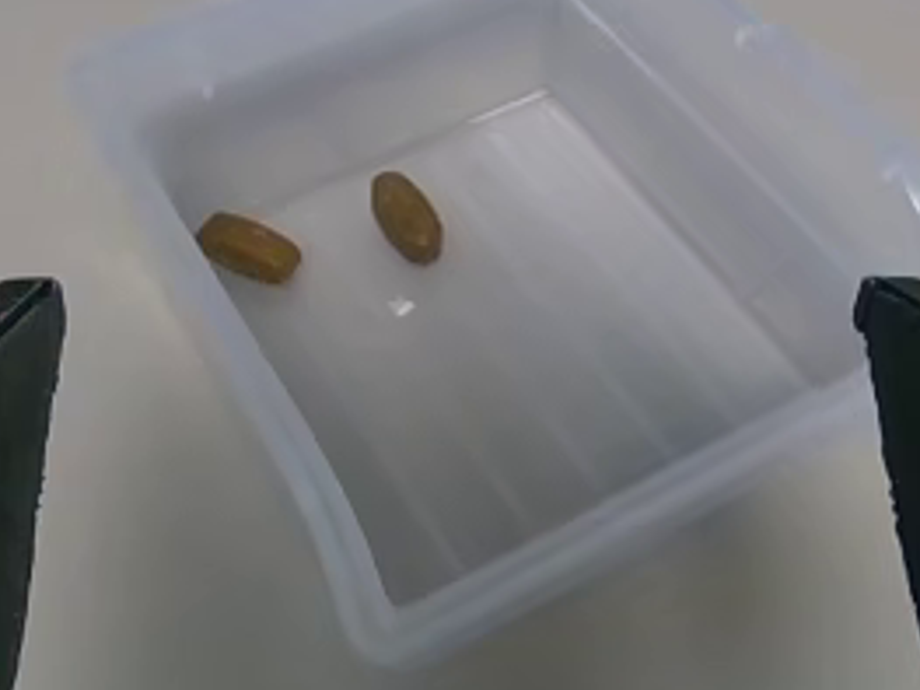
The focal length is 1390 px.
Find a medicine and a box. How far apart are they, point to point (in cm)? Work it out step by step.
Medicine: pixel (404, 215), depth ≈ 23.0 cm
Box: pixel (477, 250), depth ≈ 23.8 cm
Gap across the image ≈ 1.4 cm
Depth gap = 23.8 − 23.0 = 0.8 cm
Straight-line distance = √(gap across the image² + depth gap²) = √(1.4² + 0.8²) = 1.6 cm
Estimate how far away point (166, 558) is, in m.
0.205
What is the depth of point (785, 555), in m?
0.201
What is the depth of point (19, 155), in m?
0.252
